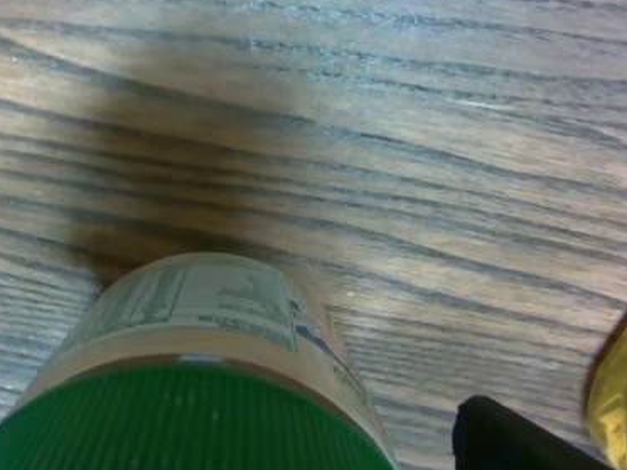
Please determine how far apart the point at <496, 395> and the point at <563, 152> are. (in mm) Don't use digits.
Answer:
Sixty millimetres
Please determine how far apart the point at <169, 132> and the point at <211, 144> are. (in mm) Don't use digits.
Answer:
Ten millimetres
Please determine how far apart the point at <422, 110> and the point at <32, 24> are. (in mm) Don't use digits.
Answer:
Eighty-nine millimetres
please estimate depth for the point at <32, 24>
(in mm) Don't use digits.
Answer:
One hundred eleven millimetres
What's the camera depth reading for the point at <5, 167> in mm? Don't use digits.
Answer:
One hundred seventeen millimetres
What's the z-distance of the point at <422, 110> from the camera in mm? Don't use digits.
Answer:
One hundred twenty-seven millimetres
